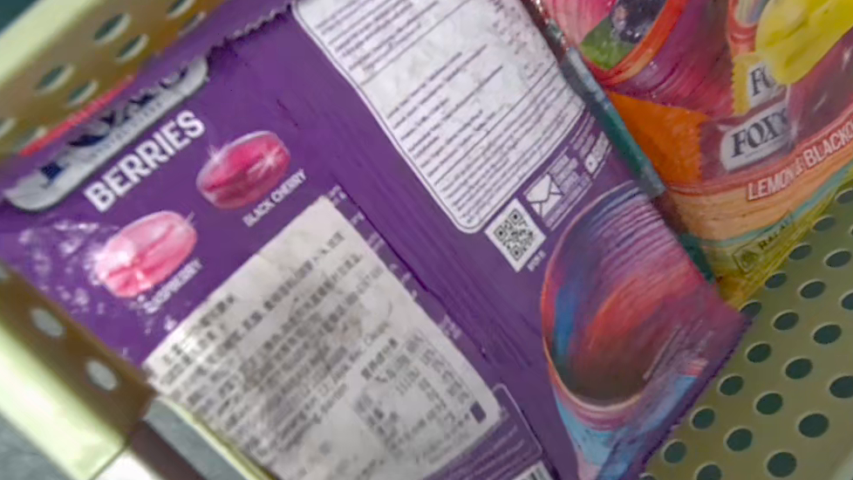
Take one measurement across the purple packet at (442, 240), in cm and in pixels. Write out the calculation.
Actual span ≈ 12.0 cm
Edges: (223, 446), (592, 101)
Apparent span = √((592 - 223)² + (446 - 101)²) = 505 px
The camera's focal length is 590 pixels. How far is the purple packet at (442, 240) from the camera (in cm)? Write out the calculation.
Depth = focal length × actual span / apparent span = 590 × 12.0 / 505 = 14.0 cm
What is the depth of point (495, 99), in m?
0.14
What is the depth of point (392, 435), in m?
0.14
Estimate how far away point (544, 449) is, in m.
0.15
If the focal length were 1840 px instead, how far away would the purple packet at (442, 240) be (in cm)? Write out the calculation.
Depth = focal length × actual span / apparent span = 1840 × 12.0 / 505 = 43.7 cm
